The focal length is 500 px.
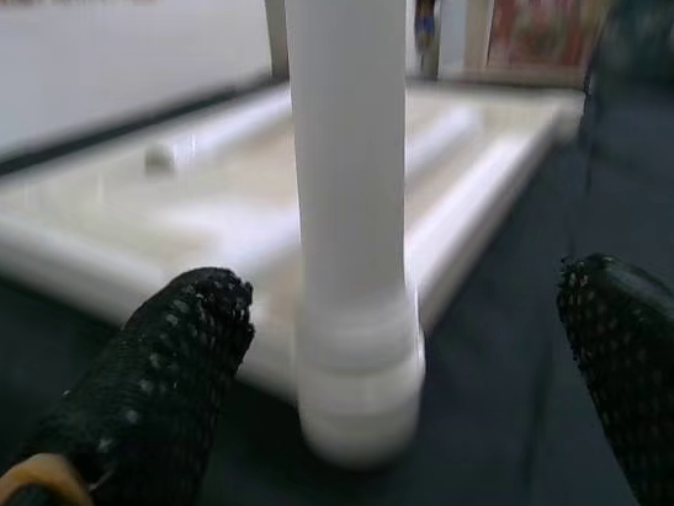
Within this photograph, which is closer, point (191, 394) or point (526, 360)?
point (191, 394)

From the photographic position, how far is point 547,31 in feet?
2.726

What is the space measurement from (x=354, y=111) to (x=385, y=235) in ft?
0.143

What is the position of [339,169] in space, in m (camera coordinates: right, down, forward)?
(0.001, -0.024, 0.145)

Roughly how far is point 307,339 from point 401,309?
1.40 inches

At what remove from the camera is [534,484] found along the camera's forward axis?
186mm

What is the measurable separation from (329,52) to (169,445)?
0.342ft

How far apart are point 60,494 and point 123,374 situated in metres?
0.015

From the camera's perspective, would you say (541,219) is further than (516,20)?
No

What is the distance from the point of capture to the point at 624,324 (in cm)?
7.6

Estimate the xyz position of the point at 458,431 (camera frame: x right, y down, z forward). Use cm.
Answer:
(5.1, 7.5, 20.9)

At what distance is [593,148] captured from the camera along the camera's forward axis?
1.674ft

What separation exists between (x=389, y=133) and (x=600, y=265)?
0.249 ft

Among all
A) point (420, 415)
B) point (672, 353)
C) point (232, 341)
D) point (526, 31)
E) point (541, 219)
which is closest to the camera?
point (672, 353)

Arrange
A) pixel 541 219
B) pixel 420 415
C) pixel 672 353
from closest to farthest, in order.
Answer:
1. pixel 672 353
2. pixel 420 415
3. pixel 541 219

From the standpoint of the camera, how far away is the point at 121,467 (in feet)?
0.192

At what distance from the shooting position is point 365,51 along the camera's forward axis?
131mm

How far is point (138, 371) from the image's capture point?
0.066m

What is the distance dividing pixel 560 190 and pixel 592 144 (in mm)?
141

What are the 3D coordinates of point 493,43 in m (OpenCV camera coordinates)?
(0.278, -0.373, 0.880)

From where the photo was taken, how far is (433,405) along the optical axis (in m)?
0.221

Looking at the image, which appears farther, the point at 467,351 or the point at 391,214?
the point at 467,351

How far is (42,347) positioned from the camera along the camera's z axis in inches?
11.10
